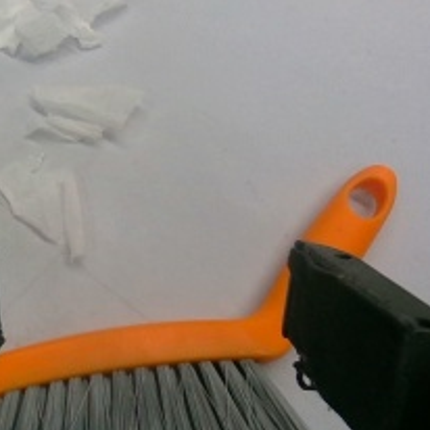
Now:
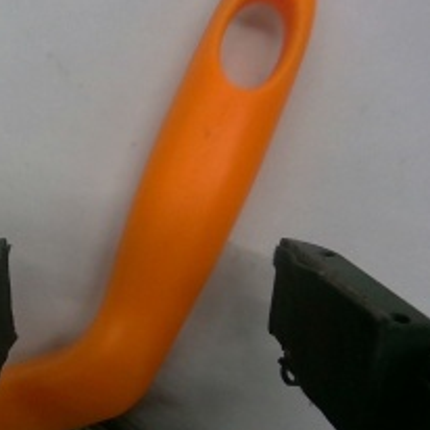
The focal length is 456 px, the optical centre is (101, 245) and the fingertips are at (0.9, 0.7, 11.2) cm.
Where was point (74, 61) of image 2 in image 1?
[260, 188]
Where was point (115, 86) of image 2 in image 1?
[281, 206]
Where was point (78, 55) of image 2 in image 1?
[263, 186]
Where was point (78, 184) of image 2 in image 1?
[251, 246]
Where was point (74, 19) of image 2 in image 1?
[264, 171]
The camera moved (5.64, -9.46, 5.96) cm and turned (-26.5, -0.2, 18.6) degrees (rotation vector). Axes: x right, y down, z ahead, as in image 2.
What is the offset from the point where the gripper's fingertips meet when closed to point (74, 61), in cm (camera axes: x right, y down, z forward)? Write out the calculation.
Same point in image 1: (260, 188)
Lens distortion: small
With the camera's turn undone = (260, 188) rotated by (26.5, 0.2, -18.6) degrees = (226, -120)
Shift in y = -120 − 61 = -181 px
Pixels from centre = -120 − 245 = -365 px
Depth = (focal length × move down − pixels from centre × move ahead) ÷ shift = (456 × (-9.46) − (-365) × 5.96) ÷ (-181) = (-4313.76 − (-2175.4)) ÷ (-181) = -2138.36 ÷ (-181) = 11.8 cm
Right of the camera = (x − centre x) × depth ÷ focal length = (74 − 101) × 11.8 ÷ 456 = -0.7 cm
Down from the camera = (y − centre y) × depth ÷ focal length = (61 − 245) × 11.8 ÷ 456 = -4.8 cm
From the fingertips = (right, down, depth) − fingertips = (-0.7, -4.8, 11.8) − (0.9, 0.7, 11.2) = (-1.6, -5.5, 0.6) cm
Would closing now pinch that exact spot? no
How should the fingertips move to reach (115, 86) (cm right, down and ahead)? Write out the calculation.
Same point in image 1: (281, 206)
Lens distortion: small
With the camera's turn undone = (281, 206) rotated by (26.5, 0.2, -18.6) degrees = (254, -103)
Shift in y = -103 − 86 = -189 px
Pixels from centre = -103 − 245 = -348 px
Depth = (focal length × move down − pixels from centre × move ahead) ÷ shift = (456 × (-9.46) − (-348) × 5.96) ÷ (-189) = (-4313.76 − (-2074.08)) ÷ (-189) = -2239.68 ÷ (-189) = 11.9 cm
Right of the camera = (x − centre x) × depth ÷ focal length = (115 − 101) × 11.9 ÷ 456 = 0.4 cm
Down from the camera = (y − centre y) × depth ÷ focal length = (86 − 245) × 11.9 ÷ 456 = -4.1 cm
From the fingertips = (right, down, depth) − fingertips = (0.4, -4.1, 11.9) − (0.9, 0.7, 11.2) = (-0.5, -4.8, 0.7) cm
Would closing now pinch that exact spot? no
